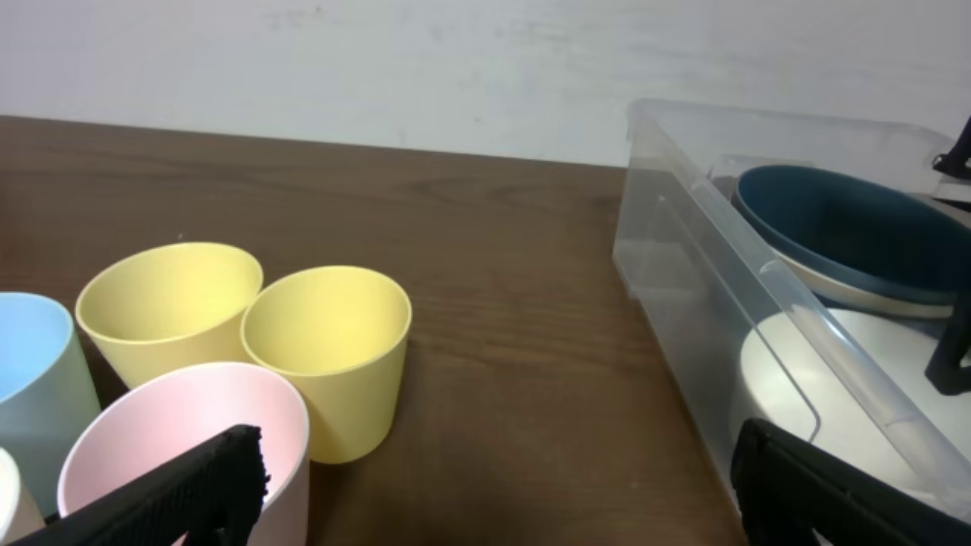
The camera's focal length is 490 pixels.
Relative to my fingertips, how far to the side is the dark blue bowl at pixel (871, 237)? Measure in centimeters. right: 31.0
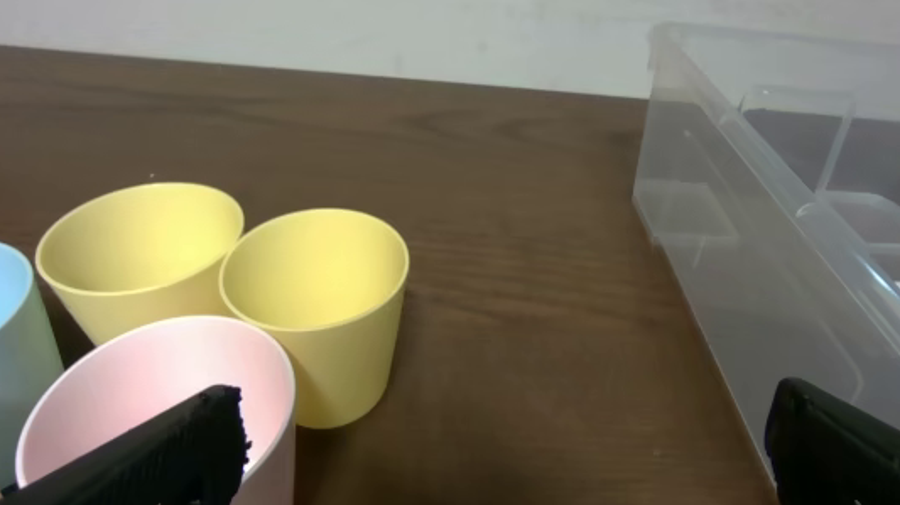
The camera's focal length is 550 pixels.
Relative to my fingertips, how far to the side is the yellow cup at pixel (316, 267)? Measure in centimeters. left: 8.9
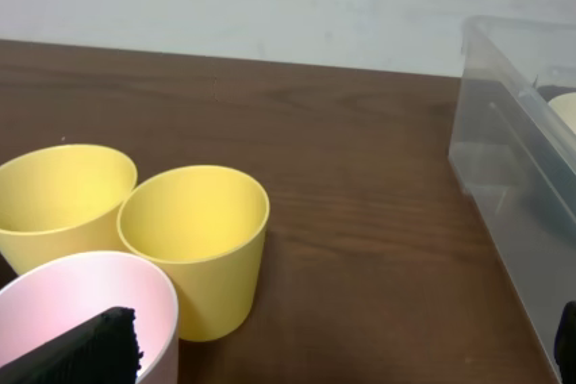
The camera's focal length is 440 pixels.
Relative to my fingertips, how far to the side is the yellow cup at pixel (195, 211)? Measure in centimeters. left: 8.9
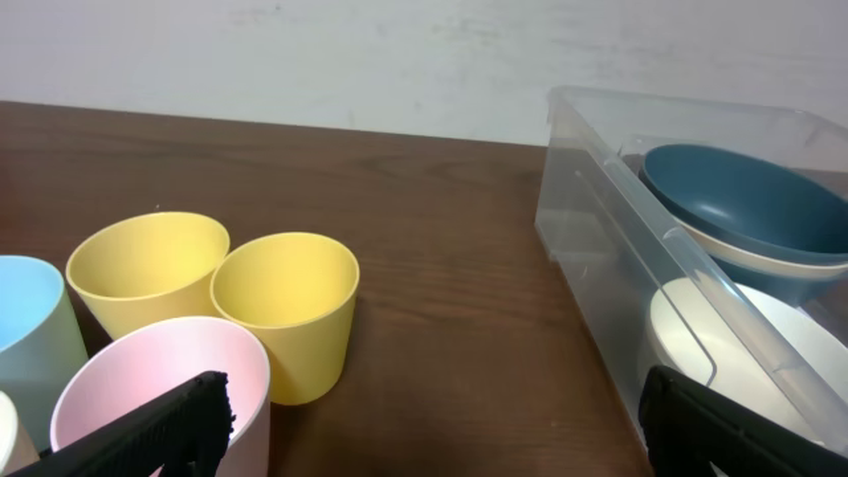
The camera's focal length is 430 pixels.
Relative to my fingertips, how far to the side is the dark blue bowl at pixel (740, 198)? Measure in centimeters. right: 29.7
